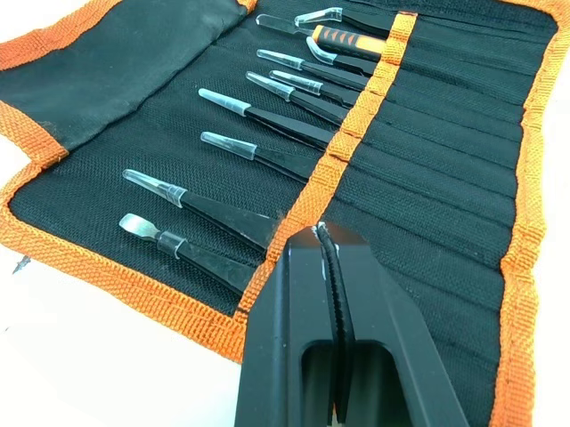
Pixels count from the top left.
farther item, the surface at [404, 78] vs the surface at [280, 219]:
the surface at [404, 78]
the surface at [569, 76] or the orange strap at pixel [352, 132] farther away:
the surface at [569, 76]
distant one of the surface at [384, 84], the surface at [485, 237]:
the surface at [384, 84]
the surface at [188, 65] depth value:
154 mm
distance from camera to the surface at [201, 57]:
157 mm
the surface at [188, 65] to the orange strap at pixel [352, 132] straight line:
81 mm
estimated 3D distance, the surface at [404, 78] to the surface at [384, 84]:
12 mm
